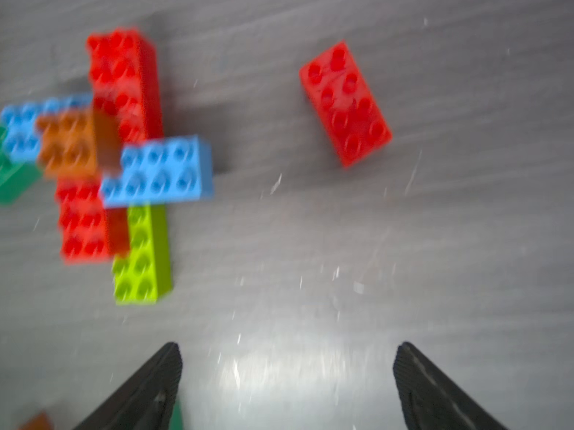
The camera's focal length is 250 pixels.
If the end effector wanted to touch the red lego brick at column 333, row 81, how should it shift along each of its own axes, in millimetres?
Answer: Using the gripper's own axes, the move from the fingertips to the red lego brick at column 333, row 81 is 23 mm right, 87 mm up and 101 mm forward.
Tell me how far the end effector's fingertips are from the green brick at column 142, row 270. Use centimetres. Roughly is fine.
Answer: 13 cm from the fingertips.
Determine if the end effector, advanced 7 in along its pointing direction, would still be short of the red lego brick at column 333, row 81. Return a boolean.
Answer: False
